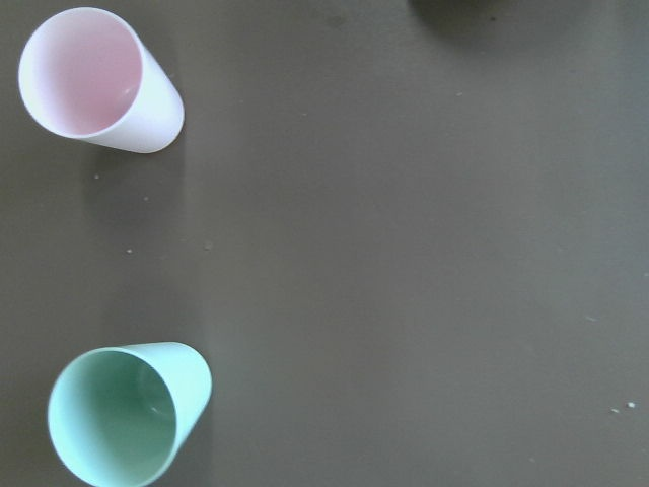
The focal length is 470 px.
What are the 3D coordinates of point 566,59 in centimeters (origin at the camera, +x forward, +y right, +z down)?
(32.0, 16.4, -12.5)

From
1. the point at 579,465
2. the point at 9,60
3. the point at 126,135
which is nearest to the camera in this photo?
the point at 126,135

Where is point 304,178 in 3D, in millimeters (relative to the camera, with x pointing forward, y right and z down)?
(334, -15, -46)

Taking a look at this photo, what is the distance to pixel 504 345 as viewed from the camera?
316 millimetres

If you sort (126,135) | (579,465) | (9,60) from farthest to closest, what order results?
1. (9,60)
2. (579,465)
3. (126,135)

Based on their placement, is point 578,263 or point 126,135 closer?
point 126,135

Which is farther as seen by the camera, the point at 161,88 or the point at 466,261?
the point at 466,261

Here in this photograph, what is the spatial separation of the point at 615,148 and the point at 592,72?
0.054 m

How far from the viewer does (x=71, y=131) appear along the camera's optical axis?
0.283 meters

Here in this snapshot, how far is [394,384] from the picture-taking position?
1.054 feet

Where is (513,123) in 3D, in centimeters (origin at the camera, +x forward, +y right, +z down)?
(32.1, 12.9, -8.1)

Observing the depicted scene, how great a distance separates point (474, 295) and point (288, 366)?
13.7 cm

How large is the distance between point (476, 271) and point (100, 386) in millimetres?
257

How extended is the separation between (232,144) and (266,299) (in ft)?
0.376

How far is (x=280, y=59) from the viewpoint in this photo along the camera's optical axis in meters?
0.339

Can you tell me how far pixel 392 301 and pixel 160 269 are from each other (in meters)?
0.169

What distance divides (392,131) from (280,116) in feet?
0.266

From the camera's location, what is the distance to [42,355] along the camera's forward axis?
347 millimetres

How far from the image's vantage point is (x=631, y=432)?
306mm

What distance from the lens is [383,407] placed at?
0.321 meters

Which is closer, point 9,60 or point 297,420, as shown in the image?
point 297,420

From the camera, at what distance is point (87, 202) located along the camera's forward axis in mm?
349

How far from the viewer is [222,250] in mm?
337
